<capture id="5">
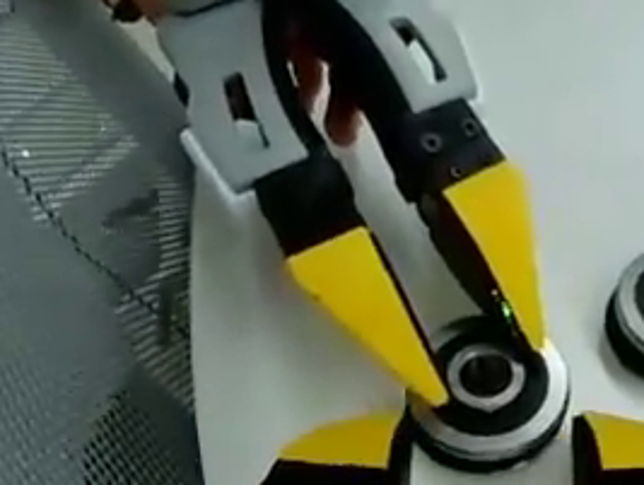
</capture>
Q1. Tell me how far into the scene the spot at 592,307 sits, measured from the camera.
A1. 14.5 centimeters

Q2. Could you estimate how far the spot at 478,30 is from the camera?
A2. 29.2 centimeters

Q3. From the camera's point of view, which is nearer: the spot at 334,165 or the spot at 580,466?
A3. the spot at 580,466

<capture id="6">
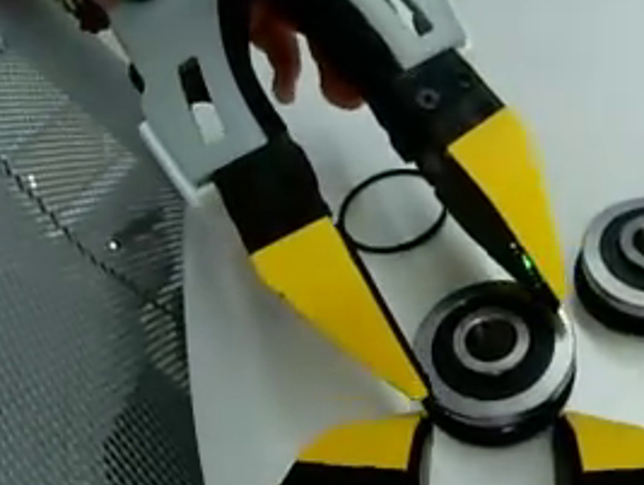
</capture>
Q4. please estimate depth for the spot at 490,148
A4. 11.5 centimeters

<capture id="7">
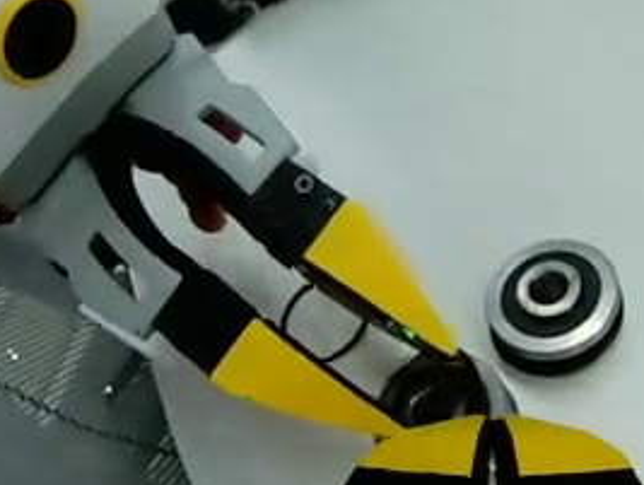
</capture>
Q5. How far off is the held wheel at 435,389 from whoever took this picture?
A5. 14.4 centimeters

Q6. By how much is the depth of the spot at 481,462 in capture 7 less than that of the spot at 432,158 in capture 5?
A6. 4.2 centimeters

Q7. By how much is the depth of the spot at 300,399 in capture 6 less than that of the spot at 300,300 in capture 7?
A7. 7.3 centimeters

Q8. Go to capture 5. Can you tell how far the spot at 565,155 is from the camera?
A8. 19.5 centimeters

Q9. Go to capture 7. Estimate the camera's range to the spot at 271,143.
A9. 14.7 centimeters

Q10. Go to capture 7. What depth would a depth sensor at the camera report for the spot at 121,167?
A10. 16.5 centimeters

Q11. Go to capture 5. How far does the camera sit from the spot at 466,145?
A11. 12.5 centimeters

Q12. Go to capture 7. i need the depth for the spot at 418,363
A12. 15.2 centimeters

